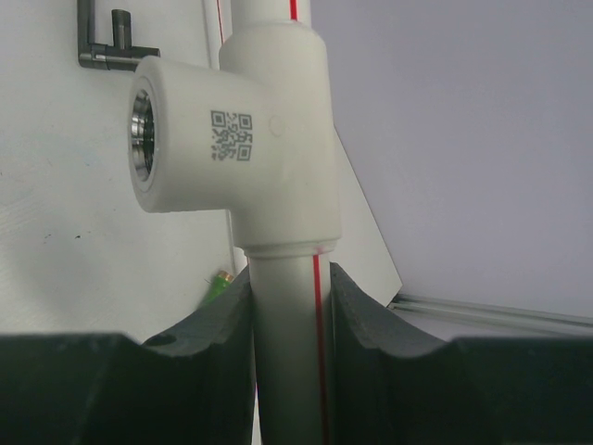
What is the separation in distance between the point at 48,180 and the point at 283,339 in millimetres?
396

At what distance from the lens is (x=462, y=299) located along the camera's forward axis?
705 mm

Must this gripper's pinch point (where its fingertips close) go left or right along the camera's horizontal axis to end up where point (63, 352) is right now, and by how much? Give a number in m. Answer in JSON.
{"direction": "left", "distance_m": 0.021}

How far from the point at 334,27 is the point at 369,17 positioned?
6.3cm

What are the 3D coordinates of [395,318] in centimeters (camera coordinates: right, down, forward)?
(2.4, 2.2, 8.9)

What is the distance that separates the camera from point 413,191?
2.105 feet

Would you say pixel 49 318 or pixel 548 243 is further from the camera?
pixel 548 243

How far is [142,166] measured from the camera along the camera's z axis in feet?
0.334

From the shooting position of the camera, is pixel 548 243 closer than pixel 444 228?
Yes

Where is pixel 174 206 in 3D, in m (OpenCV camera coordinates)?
(-0.033, -0.006, 0.098)

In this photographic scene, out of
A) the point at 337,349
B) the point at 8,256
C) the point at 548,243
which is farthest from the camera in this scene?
the point at 548,243

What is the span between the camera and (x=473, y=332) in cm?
65.9

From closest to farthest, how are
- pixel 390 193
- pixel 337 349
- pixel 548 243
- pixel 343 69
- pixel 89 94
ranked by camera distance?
pixel 337 349, pixel 89 94, pixel 548 243, pixel 343 69, pixel 390 193

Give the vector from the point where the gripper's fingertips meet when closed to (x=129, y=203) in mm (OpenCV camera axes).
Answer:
(-206, -47, 294)

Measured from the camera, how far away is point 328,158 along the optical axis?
112 millimetres

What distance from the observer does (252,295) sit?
0.109m

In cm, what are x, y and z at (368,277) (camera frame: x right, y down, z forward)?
(14.5, 10.3, 74.3)

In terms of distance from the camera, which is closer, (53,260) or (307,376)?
(307,376)

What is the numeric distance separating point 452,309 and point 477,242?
0.166m

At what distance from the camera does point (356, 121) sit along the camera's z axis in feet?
2.098

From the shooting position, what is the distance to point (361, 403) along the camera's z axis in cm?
6.2

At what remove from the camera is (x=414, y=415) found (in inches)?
1.80

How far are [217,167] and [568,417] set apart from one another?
83 mm

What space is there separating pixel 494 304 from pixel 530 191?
24.8 centimetres

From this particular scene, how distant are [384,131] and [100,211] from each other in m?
0.449

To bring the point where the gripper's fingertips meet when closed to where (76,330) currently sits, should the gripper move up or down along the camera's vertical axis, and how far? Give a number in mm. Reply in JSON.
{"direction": "down", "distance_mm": 98}

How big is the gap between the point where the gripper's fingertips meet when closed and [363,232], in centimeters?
60.3
